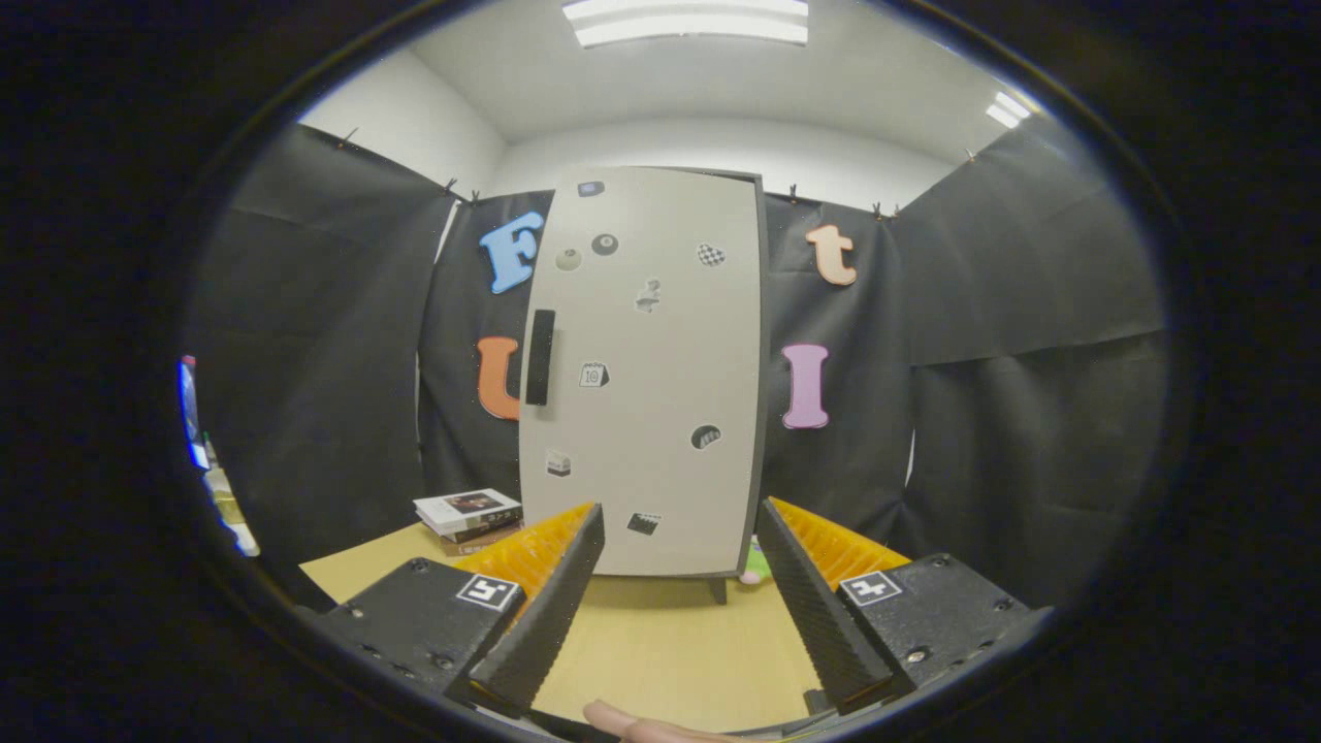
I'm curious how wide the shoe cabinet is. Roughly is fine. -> 37 centimeters
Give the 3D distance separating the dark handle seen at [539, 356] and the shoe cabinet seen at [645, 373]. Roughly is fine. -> 16 centimeters
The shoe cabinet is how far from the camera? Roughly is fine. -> 50 centimeters
